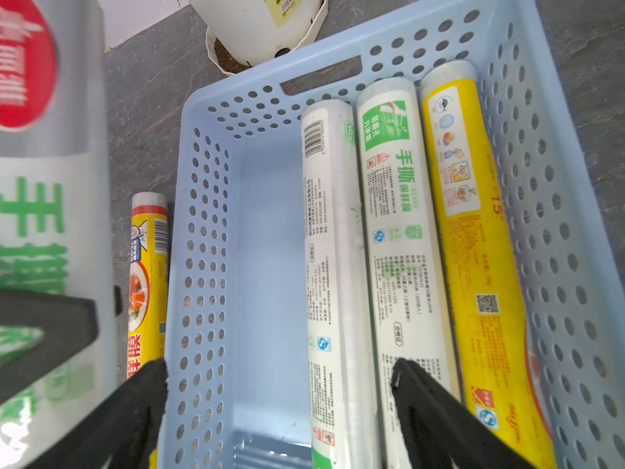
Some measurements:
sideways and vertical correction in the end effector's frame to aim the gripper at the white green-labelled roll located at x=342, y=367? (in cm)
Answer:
Right by 4.4 cm; down by 6.9 cm.
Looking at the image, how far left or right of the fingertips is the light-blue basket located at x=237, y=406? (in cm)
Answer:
Left by 3.8 cm.
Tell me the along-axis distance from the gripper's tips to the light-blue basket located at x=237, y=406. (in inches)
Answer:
About 3.6 in.
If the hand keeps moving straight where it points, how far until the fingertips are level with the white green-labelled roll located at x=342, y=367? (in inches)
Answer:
About 2.3 in.
